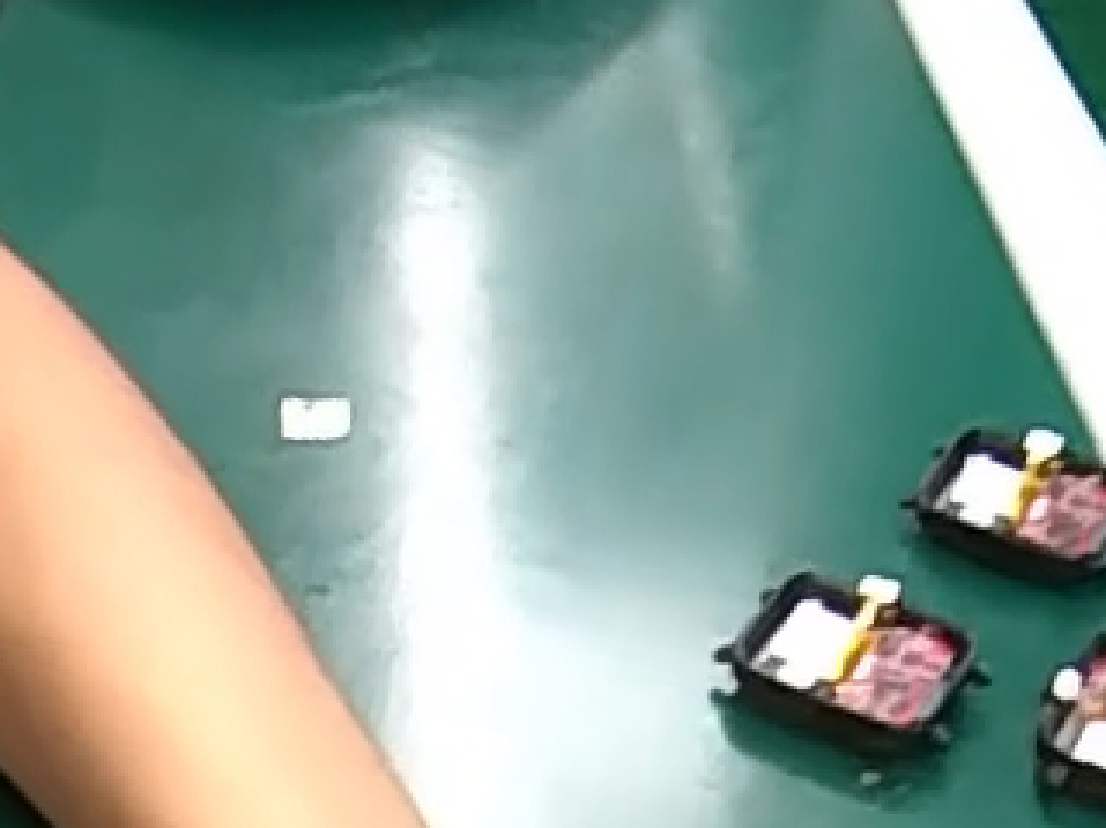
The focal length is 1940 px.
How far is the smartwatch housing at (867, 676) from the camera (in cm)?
38.7
